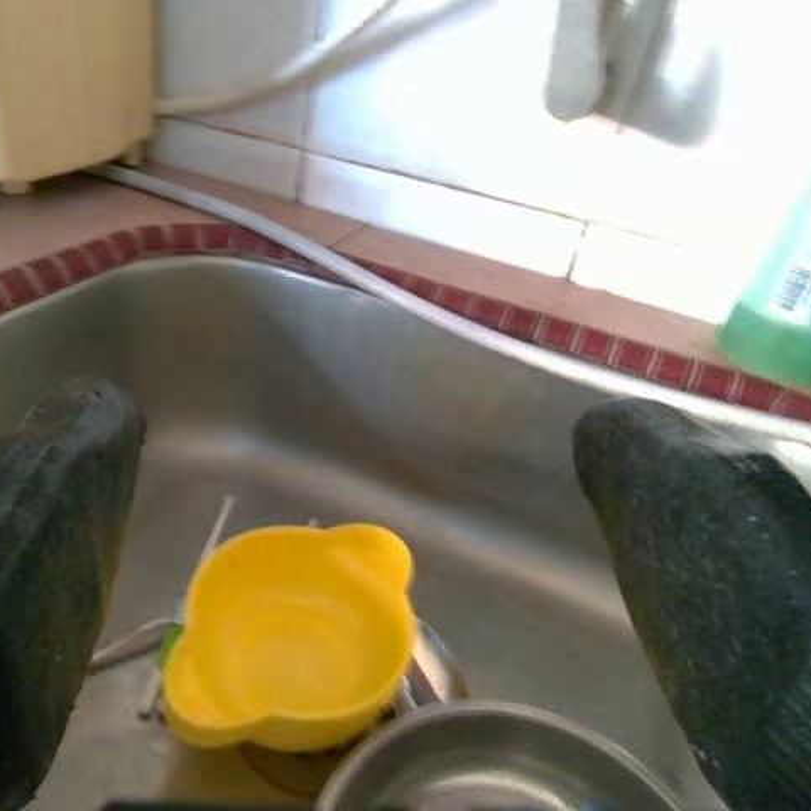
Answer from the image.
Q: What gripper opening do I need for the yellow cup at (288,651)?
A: 110 millimeters.
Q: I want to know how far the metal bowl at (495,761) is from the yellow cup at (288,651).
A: 102 millimeters.
